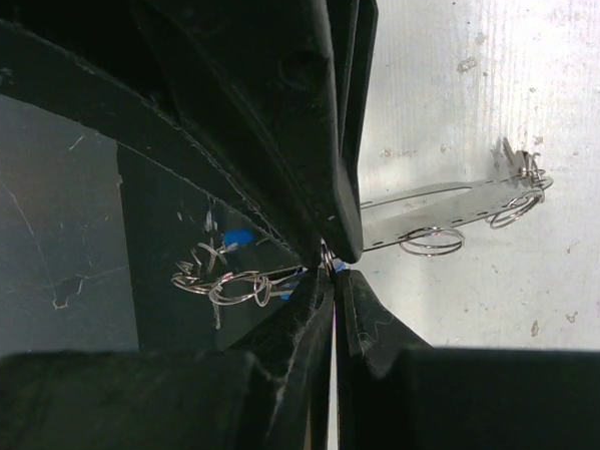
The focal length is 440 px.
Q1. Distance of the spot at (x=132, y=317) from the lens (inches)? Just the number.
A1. 14.1

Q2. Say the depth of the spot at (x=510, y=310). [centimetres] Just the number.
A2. 27.4

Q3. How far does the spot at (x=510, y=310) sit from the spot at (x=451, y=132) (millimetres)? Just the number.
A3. 122

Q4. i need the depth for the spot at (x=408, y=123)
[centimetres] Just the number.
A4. 27.0

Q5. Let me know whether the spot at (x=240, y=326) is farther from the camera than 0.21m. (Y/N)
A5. Y

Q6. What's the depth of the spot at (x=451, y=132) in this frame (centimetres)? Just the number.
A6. 26.4

